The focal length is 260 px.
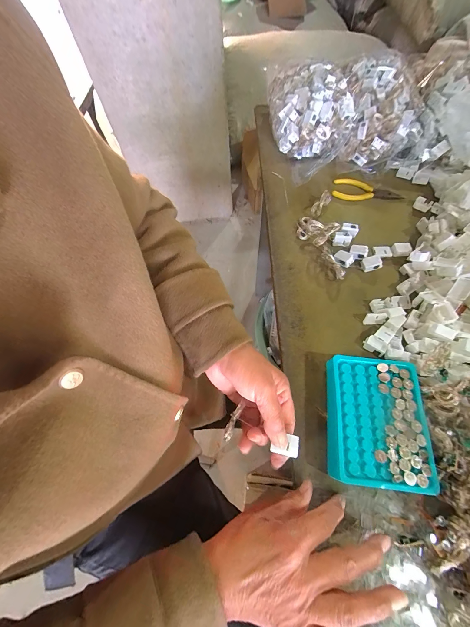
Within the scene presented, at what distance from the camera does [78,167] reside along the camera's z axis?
0.543 feet

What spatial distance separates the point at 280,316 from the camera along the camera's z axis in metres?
0.377

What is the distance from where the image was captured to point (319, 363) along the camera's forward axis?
0.345 m

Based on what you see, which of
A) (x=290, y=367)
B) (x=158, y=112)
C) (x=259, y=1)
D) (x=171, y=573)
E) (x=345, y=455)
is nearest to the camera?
(x=171, y=573)

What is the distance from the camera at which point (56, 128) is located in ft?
0.511

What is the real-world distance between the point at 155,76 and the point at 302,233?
81.2cm

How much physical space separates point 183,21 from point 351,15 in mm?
1607

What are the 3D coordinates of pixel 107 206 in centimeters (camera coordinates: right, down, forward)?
(-8.7, -7.3, 18.0)

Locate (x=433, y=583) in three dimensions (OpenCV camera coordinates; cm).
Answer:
(18.5, 25.1, 24.5)

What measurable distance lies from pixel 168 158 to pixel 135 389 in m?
1.099

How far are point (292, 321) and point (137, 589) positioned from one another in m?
0.309

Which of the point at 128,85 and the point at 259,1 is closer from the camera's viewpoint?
the point at 128,85

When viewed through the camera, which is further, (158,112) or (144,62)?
(158,112)

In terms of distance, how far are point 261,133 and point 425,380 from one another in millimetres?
538

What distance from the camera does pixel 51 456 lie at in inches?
6.45

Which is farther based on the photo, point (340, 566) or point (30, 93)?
point (340, 566)

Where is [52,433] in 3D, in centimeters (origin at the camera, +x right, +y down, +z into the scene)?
(-11.8, 7.7, 17.0)

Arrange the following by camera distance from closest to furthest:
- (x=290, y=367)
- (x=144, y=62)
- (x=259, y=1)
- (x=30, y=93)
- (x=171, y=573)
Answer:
(x=30, y=93)
(x=171, y=573)
(x=290, y=367)
(x=144, y=62)
(x=259, y=1)

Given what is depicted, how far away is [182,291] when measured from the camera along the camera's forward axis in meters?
0.277

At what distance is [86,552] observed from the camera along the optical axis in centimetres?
32.1

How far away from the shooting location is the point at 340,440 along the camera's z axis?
280mm

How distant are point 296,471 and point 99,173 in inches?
13.06

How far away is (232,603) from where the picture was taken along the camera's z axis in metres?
0.218
